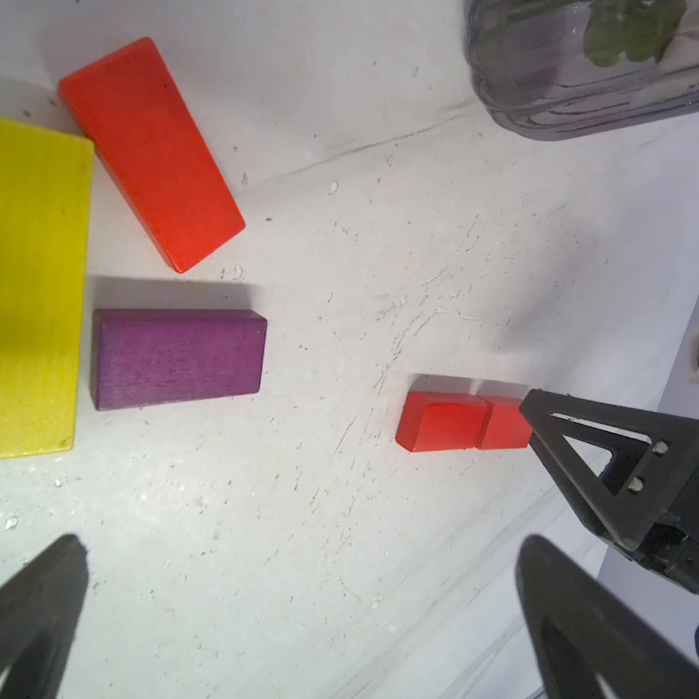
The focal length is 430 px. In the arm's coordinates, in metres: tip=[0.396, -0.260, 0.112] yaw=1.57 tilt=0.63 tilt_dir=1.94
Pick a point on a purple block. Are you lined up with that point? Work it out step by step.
Purple block: at (169, 356)
Where the gripper would land if lowered vertically: (177, 402)
Error right in the image: about -0.006 m
Error up in the image: about 0.023 m
Image right, in the arm's axes = (cos(yaw), sin(yaw)) = (cos(1.57), sin(1.57)) = (0.001, 1.000)
Image up, in the arm's axes = (-sin(yaw), cos(yaw)) = (-1.000, 0.001)
Move = error right * image right + error up * image up = -0.006 * (0.001, 1.000) + 0.023 * (-1.000, 0.001) = (-0.023, -0.006) m
New position = tip + move = (0.396, -0.260) + (-0.023, -0.006) = (0.373, -0.266) m
Distance to move = sqrt((-0.023)^2 + (-0.006)^2) = 0.024 m
Lined up (within 0.02 m)? 0.024 >= 0.02, so no
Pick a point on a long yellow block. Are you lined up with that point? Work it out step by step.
Long yellow block: at (27, 166)
Where the gripper would land if lowered vertically: (177, 402)
Error right in the image: about -0.039 m
Error up in the image: about 0.080 m
Image right, in the arm's axes = (cos(yaw), sin(yaw)) = (cos(1.57), sin(1.57)) = (0.001, 1.000)
Image up, in the arm's axes = (-sin(yaw), cos(yaw)) = (-1.000, 0.001)
Move = error right * image right + error up * image up = -0.039 * (0.001, 1.000) + 0.080 * (-1.000, 0.001) = (-0.080, -0.039) m
New position = tip + move = (0.396, -0.260) + (-0.080, -0.039) = (0.316, -0.299) m
Distance to move = sqrt((-0.080)^2 + (-0.039)^2) = 0.089 m
Lined up (within 0.02 m)? 0.089 >= 0.02, so no
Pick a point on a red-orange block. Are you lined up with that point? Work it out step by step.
Red-orange block: at (121, 97)
Where the gripper would land if lowered vertically: (177, 402)
Error right in the image: about -0.014 m
Error up in the image: about 0.098 m
Image right, in the arm's axes = (cos(yaw), sin(yaw)) = (cos(1.57), sin(1.57)) = (0.001, 1.000)
Image up, in the arm's axes = (-sin(yaw), cos(yaw)) = (-1.000, 0.001)
Move = error right * image right + error up * image up = -0.014 * (0.001, 1.000) + 0.098 * (-1.000, 0.001) = (-0.098, -0.014) m
New position = tip + move = (0.396, -0.260) + (-0.098, -0.014) = (0.298, -0.274) m
Distance to move = sqrt((-0.098)^2 + (-0.014)^2) = 0.099 m
Lined up (within 0.02 m)? 0.099 >= 0.02, so no
